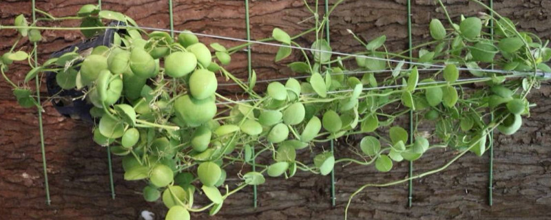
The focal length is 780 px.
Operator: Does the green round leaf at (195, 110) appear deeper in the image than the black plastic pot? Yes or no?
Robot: no
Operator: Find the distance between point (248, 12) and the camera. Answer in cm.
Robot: 113.6
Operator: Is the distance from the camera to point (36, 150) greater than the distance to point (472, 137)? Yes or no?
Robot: yes
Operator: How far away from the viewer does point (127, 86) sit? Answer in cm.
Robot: 86.5
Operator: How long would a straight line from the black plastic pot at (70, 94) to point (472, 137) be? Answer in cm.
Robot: 52.1
